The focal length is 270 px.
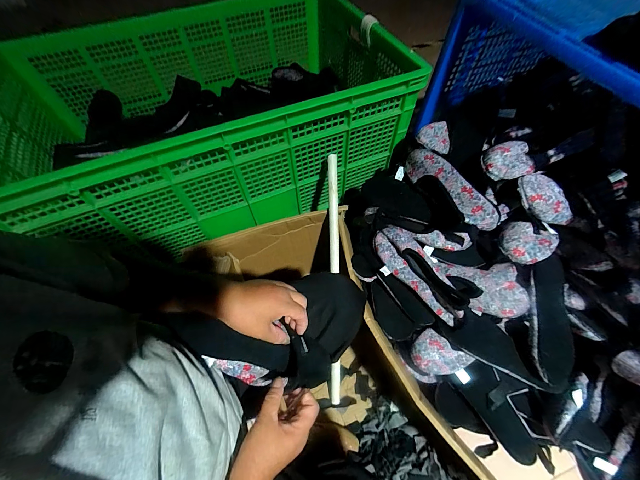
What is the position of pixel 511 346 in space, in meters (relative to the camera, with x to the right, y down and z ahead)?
(0.407, 0.227, 0.577)

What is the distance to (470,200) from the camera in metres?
0.559

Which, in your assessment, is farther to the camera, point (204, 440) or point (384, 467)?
point (384, 467)

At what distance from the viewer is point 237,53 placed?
1046 mm

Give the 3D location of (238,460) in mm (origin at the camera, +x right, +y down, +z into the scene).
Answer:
(-97, 262, 323)

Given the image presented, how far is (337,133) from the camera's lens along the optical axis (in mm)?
684

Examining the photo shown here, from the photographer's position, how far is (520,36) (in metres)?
0.694

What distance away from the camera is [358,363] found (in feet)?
2.592

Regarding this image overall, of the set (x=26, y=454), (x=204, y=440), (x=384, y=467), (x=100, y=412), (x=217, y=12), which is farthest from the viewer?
(x=217, y=12)

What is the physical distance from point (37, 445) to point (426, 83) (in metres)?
0.856

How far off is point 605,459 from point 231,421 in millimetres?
842

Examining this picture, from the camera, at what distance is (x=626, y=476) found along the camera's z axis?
62.0 centimetres

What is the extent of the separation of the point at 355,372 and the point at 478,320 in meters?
0.369

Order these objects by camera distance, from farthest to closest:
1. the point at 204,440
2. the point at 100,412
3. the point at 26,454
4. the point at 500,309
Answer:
the point at 500,309, the point at 204,440, the point at 100,412, the point at 26,454

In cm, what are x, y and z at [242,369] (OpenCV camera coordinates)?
(-11.8, 19.7, 41.1)

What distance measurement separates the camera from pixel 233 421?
0.371 meters

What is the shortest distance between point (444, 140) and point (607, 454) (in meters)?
0.816

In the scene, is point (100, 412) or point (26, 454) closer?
point (26, 454)

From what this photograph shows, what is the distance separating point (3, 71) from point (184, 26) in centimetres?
54.4

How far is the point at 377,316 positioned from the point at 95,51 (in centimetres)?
116.7

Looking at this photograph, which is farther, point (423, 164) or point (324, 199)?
point (324, 199)

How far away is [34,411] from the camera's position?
0.176 meters

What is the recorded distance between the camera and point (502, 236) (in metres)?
0.578
